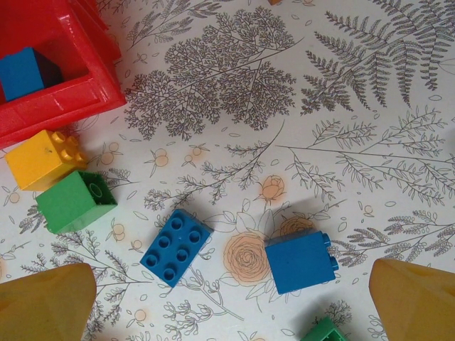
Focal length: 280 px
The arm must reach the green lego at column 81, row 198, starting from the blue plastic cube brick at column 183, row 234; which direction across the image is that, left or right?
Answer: left
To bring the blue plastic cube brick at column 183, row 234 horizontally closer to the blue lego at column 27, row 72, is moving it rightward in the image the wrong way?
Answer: yes
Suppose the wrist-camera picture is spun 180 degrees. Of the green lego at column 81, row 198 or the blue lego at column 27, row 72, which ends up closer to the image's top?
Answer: the green lego
